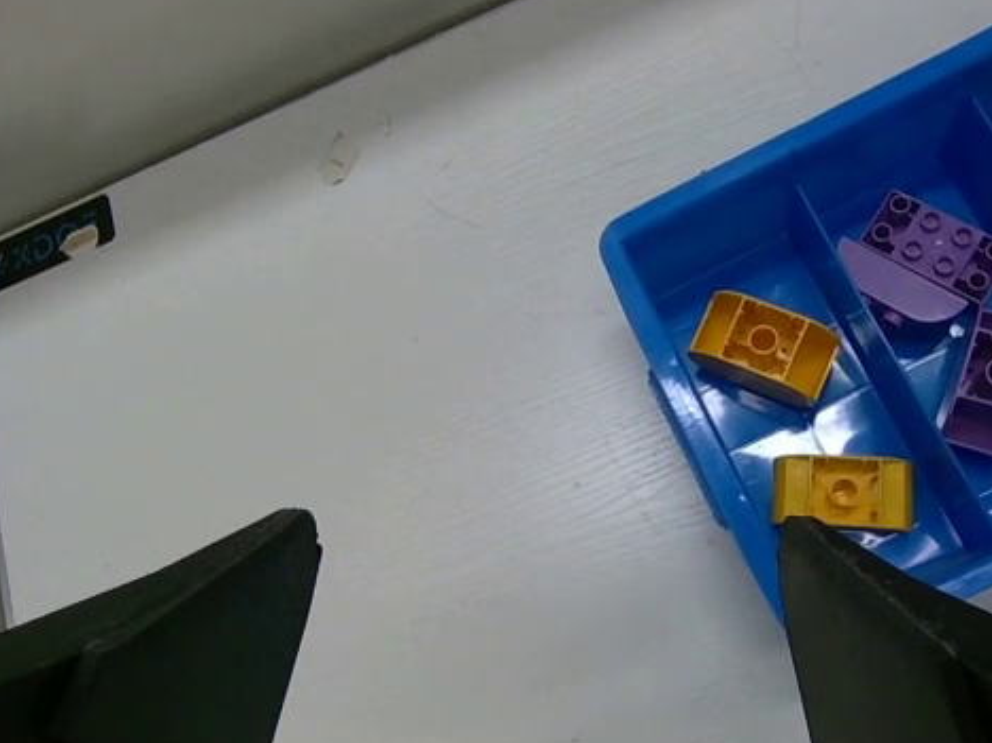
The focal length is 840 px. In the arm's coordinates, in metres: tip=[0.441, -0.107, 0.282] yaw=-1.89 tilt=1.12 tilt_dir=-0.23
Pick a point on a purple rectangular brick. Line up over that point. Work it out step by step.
Purple rectangular brick: at (935, 245)
Going straight down, the gripper lands at: (667, 596)
Error right in the picture ~ 0.132 m
Error up in the picture ~ 0.159 m
Picture right, in the arm's axes = (cos(yaw), sin(yaw)) = (cos(-1.89), sin(-1.89)) = (-0.314, -0.949)
Picture up, in the arm's axes = (-sin(yaw), cos(yaw)) = (0.949, -0.314)
Move = error right * picture right + error up * picture up = 0.132 * (-0.314, -0.949) + 0.159 * (0.949, -0.314) = (0.109, -0.175) m
Target = tip + move = (0.441, -0.107) + (0.109, -0.175) = (0.550, -0.282) m
Distance to move = sqrt(0.109**2 + (-0.175)**2) = 0.206 m
Lined up before the move (within 0.02 m)? 0.206 >= 0.02, so no
